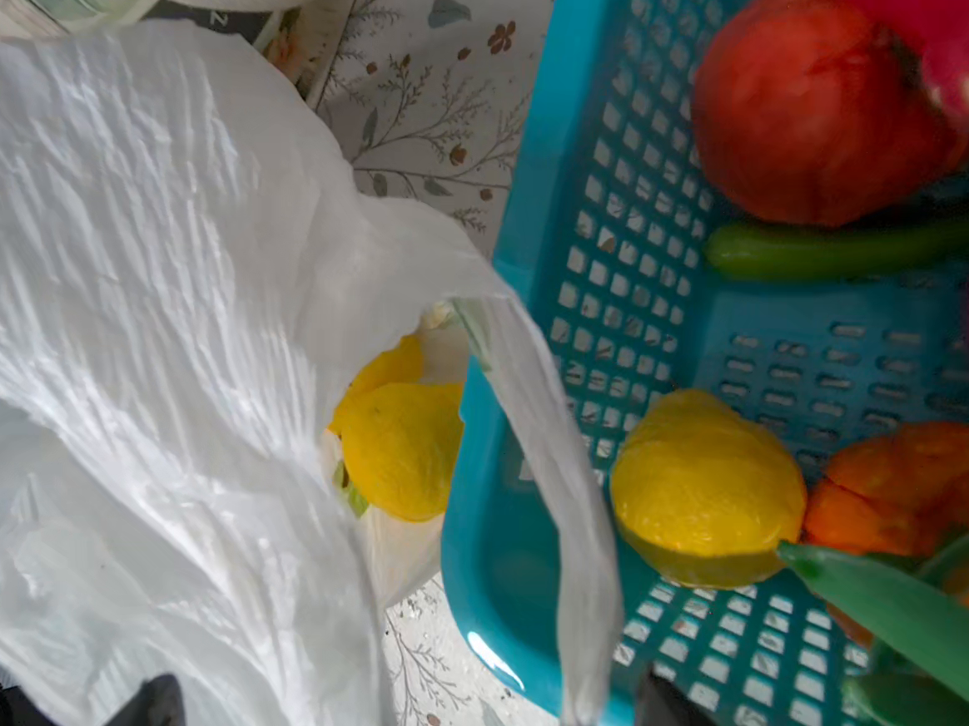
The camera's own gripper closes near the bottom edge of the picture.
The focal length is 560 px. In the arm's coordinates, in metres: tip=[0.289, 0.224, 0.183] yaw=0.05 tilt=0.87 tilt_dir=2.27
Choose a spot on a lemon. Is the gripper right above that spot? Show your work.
Lemon: pixel (705, 490)
Going straight down, the gripper lands at: (561, 627)
Offset right in the image ≈ 0.035 m
Offset up in the image ≈ 0.034 m
Image right, in the arm's axes = (cos(yaw), sin(yaw)) = (cos(0.05), sin(0.05)) = (0.999, 0.050)
Image up, in the arm's axes = (-sin(yaw), cos(yaw)) = (-0.050, 0.999)
Move = offset right · image right + offset up · image up = 0.035 · (0.999, 0.050) + 0.034 · (-0.050, 0.999) = (0.033, 0.036) m
Target = tip + move = (0.289, 0.224) + (0.033, 0.036) = (0.322, 0.260) m
Distance to move = √(0.033² + 0.036²) = 0.049 m
Lined up (within 0.02 m)? 0.049 ≥ 0.02, so no
